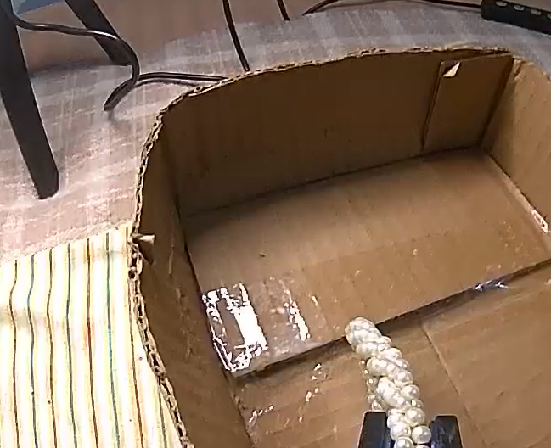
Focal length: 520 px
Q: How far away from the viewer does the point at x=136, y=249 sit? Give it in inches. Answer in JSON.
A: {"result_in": 5.9}
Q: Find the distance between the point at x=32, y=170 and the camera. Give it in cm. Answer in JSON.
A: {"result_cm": 26.0}
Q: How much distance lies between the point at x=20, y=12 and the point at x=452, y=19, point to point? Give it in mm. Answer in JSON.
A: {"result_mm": 377}
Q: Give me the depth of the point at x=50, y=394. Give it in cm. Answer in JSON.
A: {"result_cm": 18.8}
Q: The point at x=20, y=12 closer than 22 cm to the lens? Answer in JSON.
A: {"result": false}
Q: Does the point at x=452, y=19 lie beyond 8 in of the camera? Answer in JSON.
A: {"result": true}
